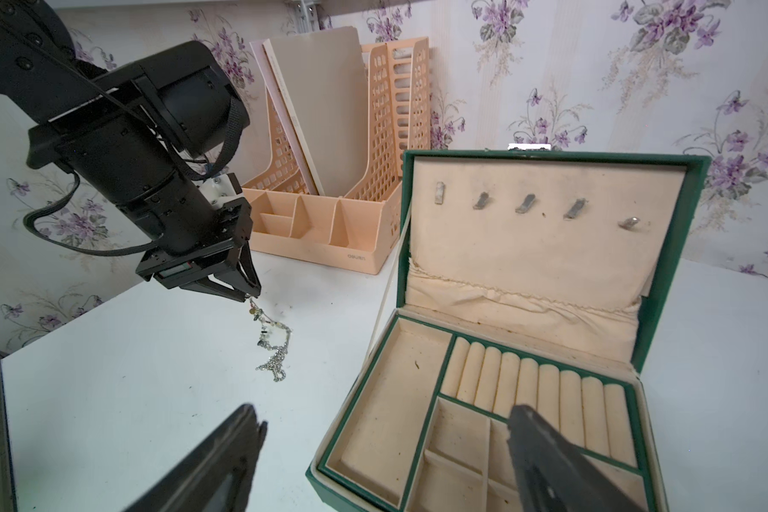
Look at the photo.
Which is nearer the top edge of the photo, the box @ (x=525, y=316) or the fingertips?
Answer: The box @ (x=525, y=316).
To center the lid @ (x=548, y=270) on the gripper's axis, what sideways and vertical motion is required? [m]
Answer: 0.160 m to the right, then 0.047 m down.
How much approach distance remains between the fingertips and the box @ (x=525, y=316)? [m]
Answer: 0.172 m.
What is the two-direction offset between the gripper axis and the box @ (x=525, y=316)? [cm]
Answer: 14.6 cm to the right, then 9.3 cm down.
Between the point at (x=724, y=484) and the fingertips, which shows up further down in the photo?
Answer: The point at (x=724, y=484).
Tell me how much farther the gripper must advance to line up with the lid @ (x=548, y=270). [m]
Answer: 0.179 m.
